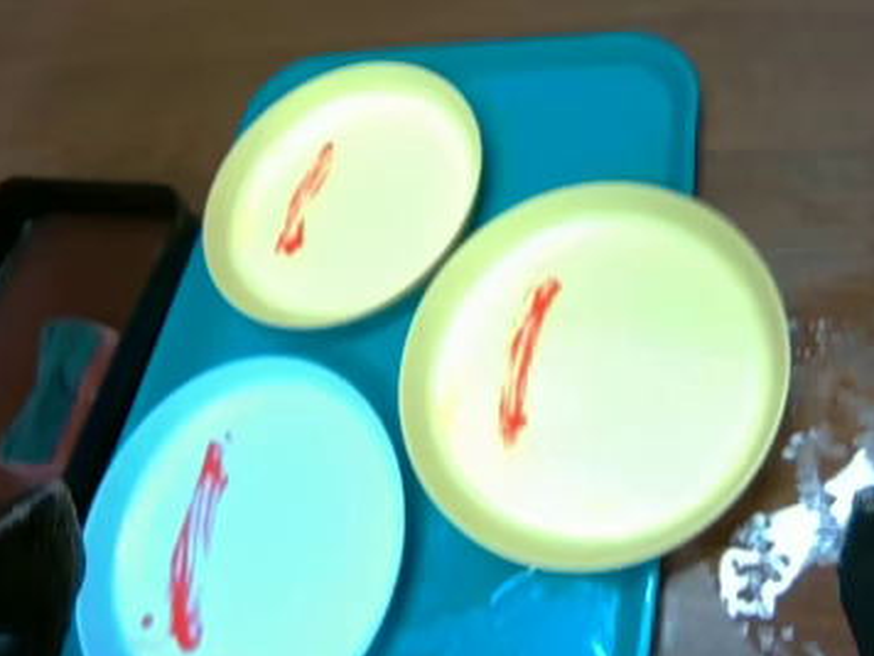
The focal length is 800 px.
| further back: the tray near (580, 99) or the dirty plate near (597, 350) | the tray |
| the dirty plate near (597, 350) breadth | 18.5 cm |
